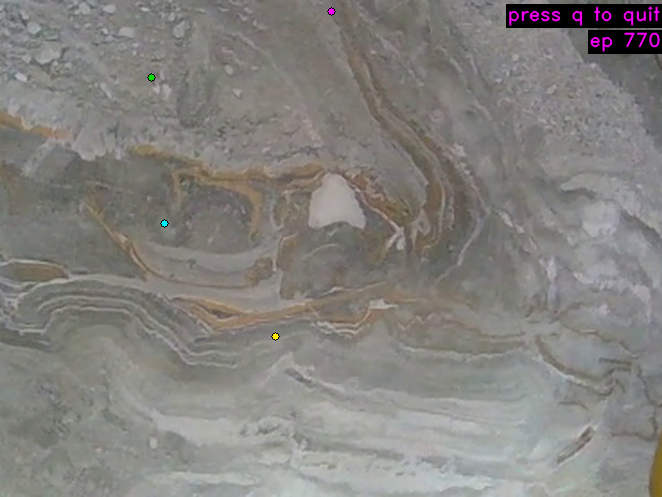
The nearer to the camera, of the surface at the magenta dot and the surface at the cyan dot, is the surface at the cyan dot.
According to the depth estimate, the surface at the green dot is 7.5 in from the camera.
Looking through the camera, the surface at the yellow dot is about 8.5 in away.
